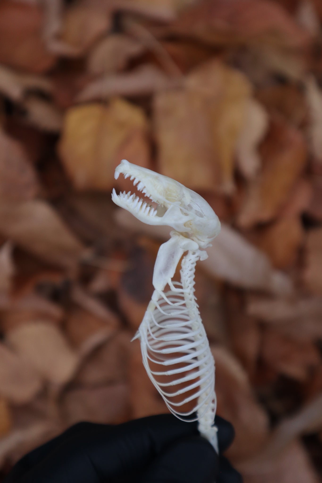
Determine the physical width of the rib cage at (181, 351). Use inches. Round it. 1 in.
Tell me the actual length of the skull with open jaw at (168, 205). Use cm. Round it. 4 cm.
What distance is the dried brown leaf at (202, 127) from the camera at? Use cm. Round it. 35 cm.
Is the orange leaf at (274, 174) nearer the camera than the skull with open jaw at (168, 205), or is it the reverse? The skull with open jaw.
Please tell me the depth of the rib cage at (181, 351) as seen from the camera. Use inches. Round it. 8 in.
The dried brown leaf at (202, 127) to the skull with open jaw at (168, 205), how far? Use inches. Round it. 6 in.
